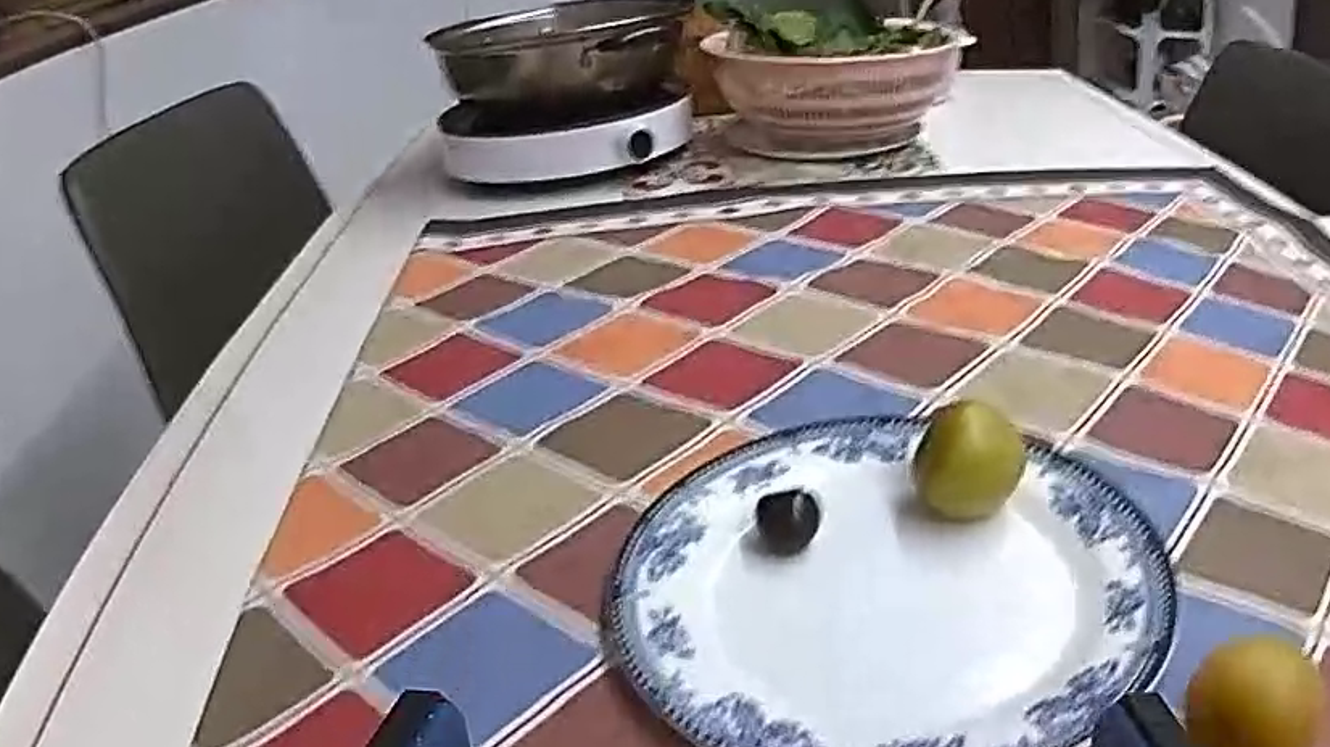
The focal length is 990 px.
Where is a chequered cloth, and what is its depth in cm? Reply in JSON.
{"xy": [954, 319], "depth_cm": 59.6}
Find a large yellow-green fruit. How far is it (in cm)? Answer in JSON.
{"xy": [1255, 710], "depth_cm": 27.3}
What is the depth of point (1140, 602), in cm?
35.6
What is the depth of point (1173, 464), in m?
0.454
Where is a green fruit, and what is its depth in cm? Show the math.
Pixel: (970, 461)
Edge pixels: (942, 523), (992, 406)
Span in the image = √((992 - 942)² + (523 - 406)²) = 127 px
True span ≈ 5.3 cm
Distance = focal length · true span / span in the image = 990 · 5.3 / 127 = 41.3 cm
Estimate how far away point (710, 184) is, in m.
0.863
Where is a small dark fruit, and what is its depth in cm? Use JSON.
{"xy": [788, 517], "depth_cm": 40.2}
